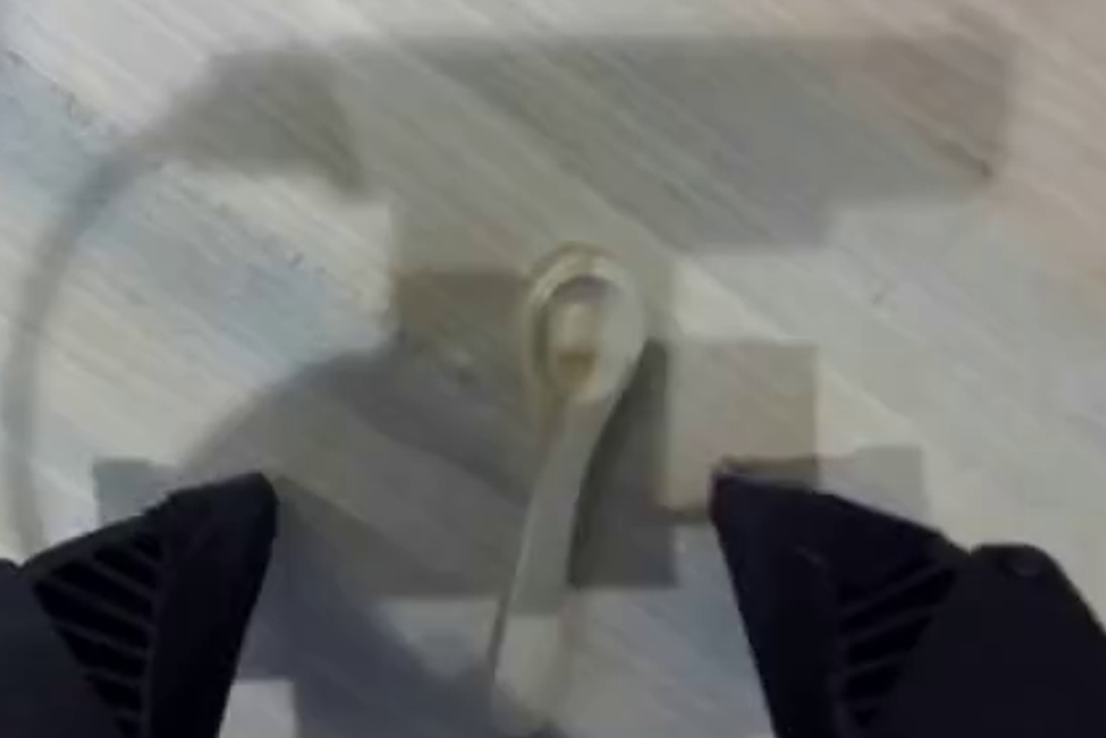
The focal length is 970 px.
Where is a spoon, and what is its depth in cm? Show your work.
Position in the image: (559, 485)
Endpoints: (492, 703), (600, 253)
Size in pixels = √((600 − 492)² + (703 − 253)²) = 463 px
True size ≈ 10.6 cm
Depth = focal length × true size / size in pixels = 970 × 10.6 / 463 = 22.2 cm
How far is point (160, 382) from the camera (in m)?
0.205
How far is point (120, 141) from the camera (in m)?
0.192
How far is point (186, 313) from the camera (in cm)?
20.1
